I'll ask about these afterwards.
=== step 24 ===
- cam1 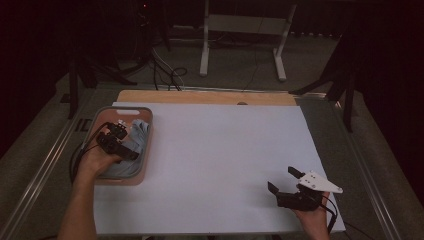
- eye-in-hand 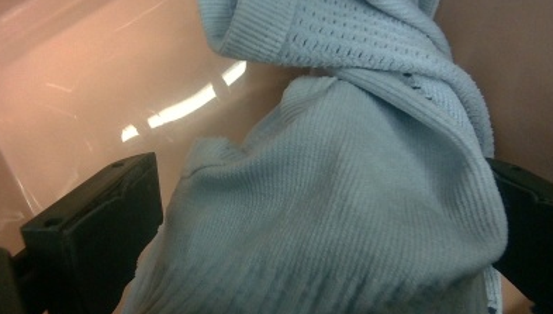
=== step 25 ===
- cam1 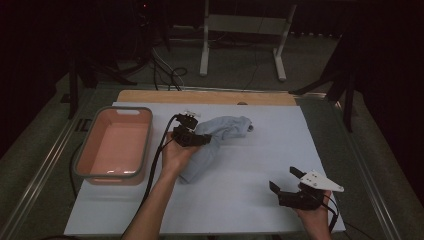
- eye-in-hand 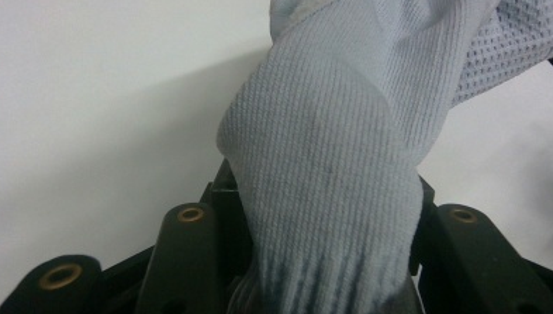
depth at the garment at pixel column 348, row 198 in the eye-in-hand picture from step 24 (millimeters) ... 59
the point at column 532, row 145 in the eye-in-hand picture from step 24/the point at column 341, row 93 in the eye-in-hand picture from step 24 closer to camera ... point at column 341, row 93 in the eye-in-hand picture from step 24
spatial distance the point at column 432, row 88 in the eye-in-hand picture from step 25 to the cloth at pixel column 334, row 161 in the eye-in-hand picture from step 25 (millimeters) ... 37
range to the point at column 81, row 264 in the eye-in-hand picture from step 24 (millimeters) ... 60
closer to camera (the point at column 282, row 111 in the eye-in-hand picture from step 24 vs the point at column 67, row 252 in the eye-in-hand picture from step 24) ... point at column 67, row 252 in the eye-in-hand picture from step 24
